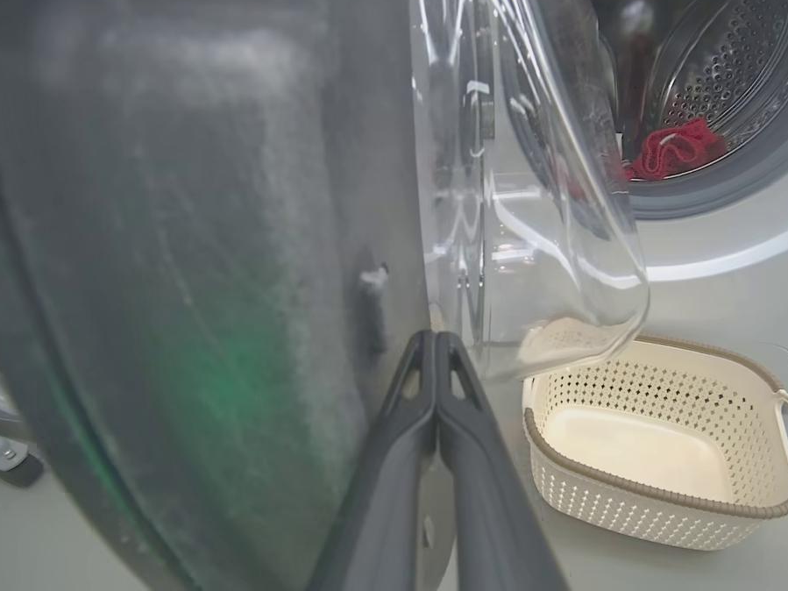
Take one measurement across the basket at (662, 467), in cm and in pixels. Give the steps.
True size ~ 24.4 cm
Opposite edges: (650, 540), (684, 341)
Size in pixels = sqrt((684 - 650)**2 + (540 - 341)**2) = 202 px
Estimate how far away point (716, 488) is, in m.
0.487
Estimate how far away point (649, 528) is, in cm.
46.1
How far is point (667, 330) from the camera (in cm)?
57.0
